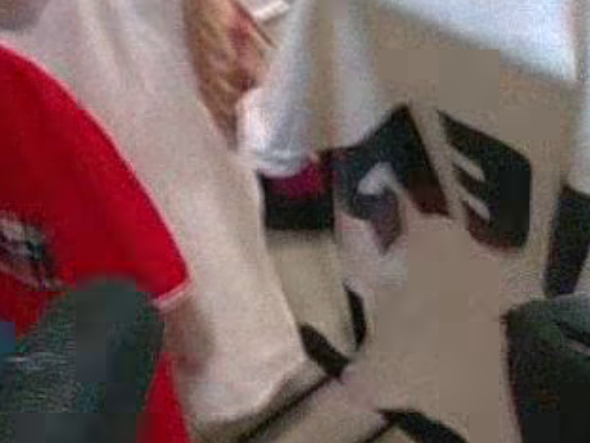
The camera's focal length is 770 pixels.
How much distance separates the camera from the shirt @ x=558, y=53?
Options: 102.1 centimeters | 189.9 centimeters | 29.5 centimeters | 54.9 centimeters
29.5 centimeters
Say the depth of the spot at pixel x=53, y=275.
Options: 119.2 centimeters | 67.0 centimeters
67.0 centimeters
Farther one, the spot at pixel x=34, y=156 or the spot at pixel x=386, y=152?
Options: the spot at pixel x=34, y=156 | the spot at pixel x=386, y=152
the spot at pixel x=34, y=156
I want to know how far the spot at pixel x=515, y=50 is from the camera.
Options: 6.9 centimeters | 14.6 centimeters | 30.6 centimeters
30.6 centimeters
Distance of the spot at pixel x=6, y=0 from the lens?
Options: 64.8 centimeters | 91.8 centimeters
64.8 centimeters
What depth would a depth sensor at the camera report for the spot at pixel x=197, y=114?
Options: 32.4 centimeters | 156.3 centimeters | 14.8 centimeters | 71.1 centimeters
71.1 centimeters
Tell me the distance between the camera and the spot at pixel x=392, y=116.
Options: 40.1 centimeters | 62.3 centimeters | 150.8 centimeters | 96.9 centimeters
40.1 centimeters
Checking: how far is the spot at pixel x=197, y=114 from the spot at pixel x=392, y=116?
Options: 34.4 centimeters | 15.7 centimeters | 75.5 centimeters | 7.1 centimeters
34.4 centimeters
